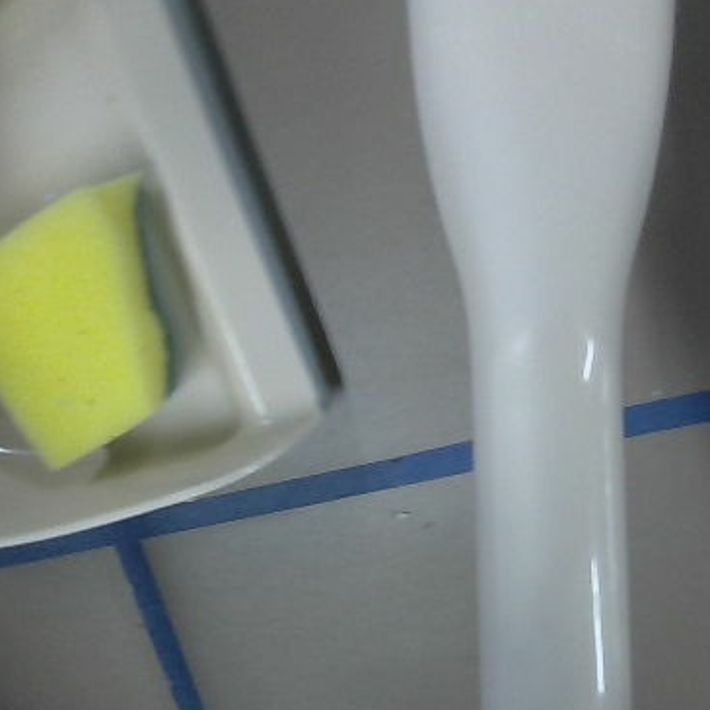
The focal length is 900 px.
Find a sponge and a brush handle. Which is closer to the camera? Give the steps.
Sponge: pixel (49, 308), depth ~ 24.9 cm
Brush handle: pixel (539, 84), depth ~ 13.2 cm
Depths: 13.2 < 24.9
Closer: brush handle
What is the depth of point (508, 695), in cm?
13.8
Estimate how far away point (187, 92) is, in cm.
25.4
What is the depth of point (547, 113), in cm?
13.2
